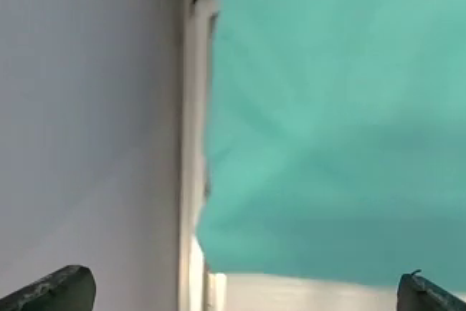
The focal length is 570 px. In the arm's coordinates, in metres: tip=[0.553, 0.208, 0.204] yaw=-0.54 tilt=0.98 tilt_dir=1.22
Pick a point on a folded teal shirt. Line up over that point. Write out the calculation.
Folded teal shirt: pixel (436, 103)
Where the gripper would land: (335, 274)
Offset right in the picture: about 0.055 m
Offset up in the picture: about 0.093 m
Picture right, in the arm's axes = (cos(yaw), sin(yaw)) = (cos(-0.54), sin(-0.54)) = (0.858, -0.514)
Picture up, in the arm's axes = (-sin(yaw), cos(yaw)) = (0.514, 0.858)
Move = offset right * picture right + offset up * picture up = 0.055 * (0.858, -0.514) + 0.093 * (0.514, 0.858) = (0.095, 0.052) m
Target = tip + move = (0.553, 0.208) + (0.095, 0.052) = (0.648, 0.260) m
Distance to move = sqrt(0.095^2 + 0.052^2) = 0.108 m
Lined up already (within 0.02 m)? 0.108 >= 0.02, so no
